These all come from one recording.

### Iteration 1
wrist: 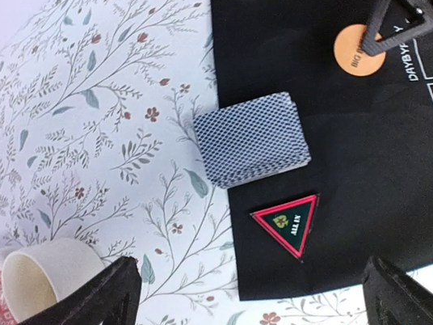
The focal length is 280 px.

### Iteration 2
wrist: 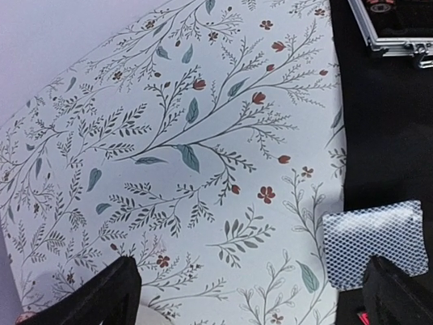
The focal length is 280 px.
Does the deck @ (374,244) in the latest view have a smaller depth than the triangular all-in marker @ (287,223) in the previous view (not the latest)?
yep
